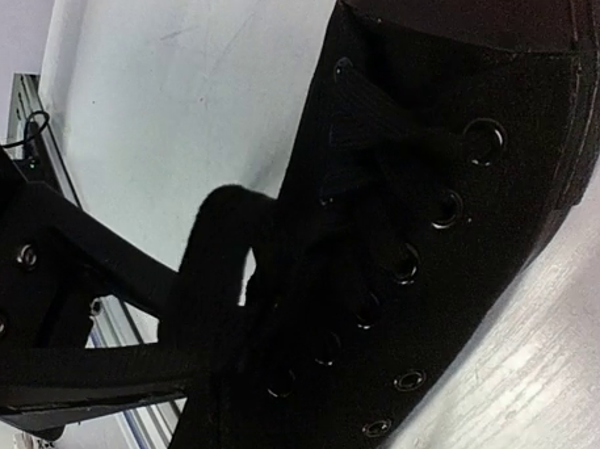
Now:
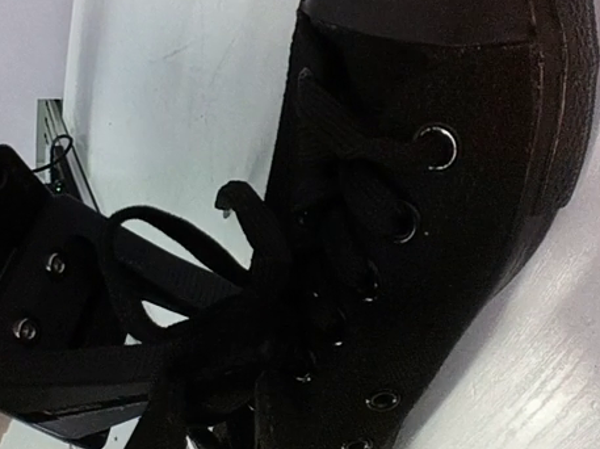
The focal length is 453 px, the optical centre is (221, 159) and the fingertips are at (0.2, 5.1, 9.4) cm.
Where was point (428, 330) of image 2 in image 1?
[456, 313]
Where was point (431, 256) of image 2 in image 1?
[469, 242]
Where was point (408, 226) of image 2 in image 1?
[452, 212]
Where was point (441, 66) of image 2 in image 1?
[493, 67]
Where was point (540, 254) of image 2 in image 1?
[550, 247]
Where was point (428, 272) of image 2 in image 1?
[466, 256]
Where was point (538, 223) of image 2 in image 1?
[556, 218]
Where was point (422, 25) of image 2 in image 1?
[473, 28]
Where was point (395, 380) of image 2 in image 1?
[424, 360]
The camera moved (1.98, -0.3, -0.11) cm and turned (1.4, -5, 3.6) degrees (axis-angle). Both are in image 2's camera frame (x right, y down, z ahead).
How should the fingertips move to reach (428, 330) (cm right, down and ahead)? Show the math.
Same point in image 1: (456, 313)
Lens distortion: too large to triangulate
Depth by eye ≈ 8.4 cm
Right of the camera ≈ 4.4 cm
Down from the camera ≈ 3.6 cm
Offset = (right, down, depth) - fingertips = (4.4, 3.6, 8.4) - (0.2, 5.1, 9.4) = (4.2, -1.5, -1.0) cm
Would closing now pinch that exact spot? maybe
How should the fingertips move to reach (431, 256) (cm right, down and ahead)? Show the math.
Same point in image 1: (469, 242)
Lens distortion: too large to triangulate
Depth by eye ≈ 8.1 cm
Right of the camera ≈ 4.1 cm
Down from the camera ≈ 1.9 cm
Offset = (right, down, depth) - fingertips = (4.1, 1.9, 8.1) - (0.2, 5.1, 9.4) = (3.9, -3.2, -1.3) cm
Would closing now pinch that exact spot? no
